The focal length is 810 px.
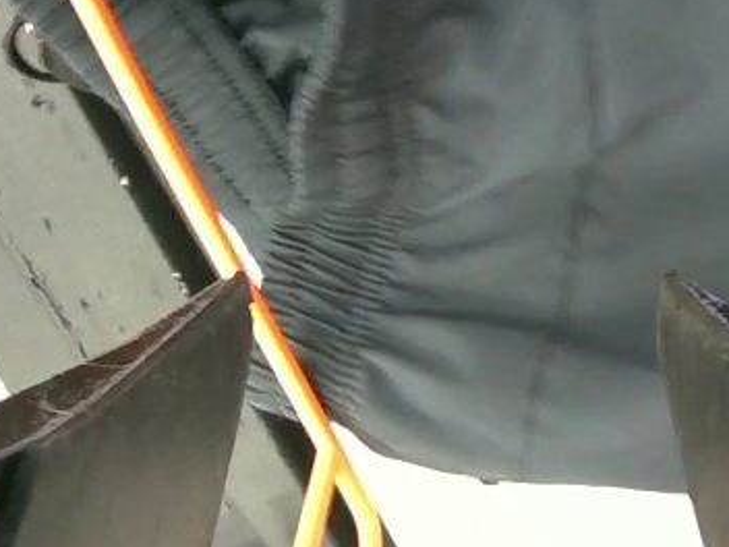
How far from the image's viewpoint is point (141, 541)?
10.6 cm

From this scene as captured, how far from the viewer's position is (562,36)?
21.4 centimetres

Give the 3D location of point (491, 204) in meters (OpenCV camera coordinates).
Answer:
(0.039, -0.021, 0.247)

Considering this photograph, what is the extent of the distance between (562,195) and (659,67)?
0.048m

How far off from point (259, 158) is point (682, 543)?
194 millimetres

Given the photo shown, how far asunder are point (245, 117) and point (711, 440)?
0.170m

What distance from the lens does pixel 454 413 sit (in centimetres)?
24.7

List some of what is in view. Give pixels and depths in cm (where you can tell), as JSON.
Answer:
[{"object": "hanger bar", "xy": [119, 81]}, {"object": "shorts", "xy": [694, 1], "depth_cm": 19.6}]

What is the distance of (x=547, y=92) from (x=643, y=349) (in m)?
0.085

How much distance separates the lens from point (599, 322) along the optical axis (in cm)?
25.1

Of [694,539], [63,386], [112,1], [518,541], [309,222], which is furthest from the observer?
[518,541]

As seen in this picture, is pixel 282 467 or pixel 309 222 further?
pixel 282 467

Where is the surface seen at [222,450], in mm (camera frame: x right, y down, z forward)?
(-23, 28, 139)

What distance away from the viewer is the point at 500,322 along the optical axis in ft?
0.835

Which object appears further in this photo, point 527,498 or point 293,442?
point 293,442

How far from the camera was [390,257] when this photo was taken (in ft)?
0.847

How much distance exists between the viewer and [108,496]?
0.316 ft

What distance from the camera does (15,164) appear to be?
0.312 m
